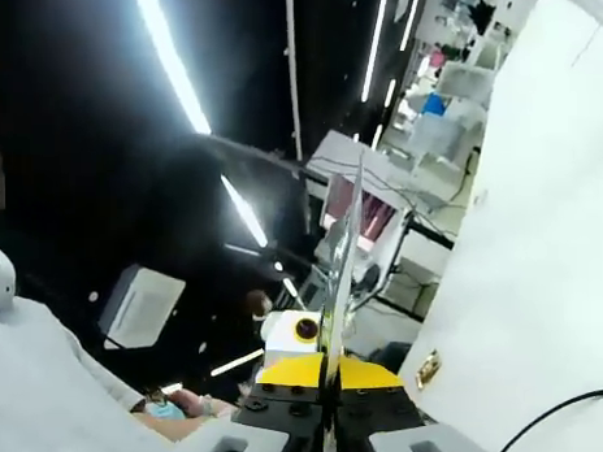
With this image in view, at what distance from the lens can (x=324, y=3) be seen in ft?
8.87

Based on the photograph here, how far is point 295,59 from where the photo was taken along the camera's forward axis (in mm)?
2999

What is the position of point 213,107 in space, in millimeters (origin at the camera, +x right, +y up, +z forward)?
(-872, 1160, 2427)

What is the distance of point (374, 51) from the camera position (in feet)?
14.67

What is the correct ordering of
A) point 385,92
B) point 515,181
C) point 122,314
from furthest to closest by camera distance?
point 385,92
point 122,314
point 515,181

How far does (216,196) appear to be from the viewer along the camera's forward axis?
311.4 cm

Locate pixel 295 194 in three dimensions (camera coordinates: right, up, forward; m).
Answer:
(-0.017, 0.092, 0.795)

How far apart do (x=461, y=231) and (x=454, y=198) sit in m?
3.27

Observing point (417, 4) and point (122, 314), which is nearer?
point (122, 314)

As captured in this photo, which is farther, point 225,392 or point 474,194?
point 225,392

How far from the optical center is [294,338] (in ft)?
0.83

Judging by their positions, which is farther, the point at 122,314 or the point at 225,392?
the point at 225,392

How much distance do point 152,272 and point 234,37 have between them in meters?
2.31

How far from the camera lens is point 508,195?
1.298 ft

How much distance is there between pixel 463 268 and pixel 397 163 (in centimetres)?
375.9

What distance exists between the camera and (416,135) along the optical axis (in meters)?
2.69

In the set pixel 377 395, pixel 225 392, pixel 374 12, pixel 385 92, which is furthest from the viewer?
pixel 385 92

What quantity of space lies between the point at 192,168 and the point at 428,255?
7.432 feet

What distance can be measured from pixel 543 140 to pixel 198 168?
275.8 cm

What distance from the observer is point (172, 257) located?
9.509 ft

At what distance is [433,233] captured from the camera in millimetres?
866

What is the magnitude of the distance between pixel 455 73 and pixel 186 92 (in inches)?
72.82

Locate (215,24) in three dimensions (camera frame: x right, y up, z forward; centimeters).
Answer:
(-75.9, 169.2, 177.3)
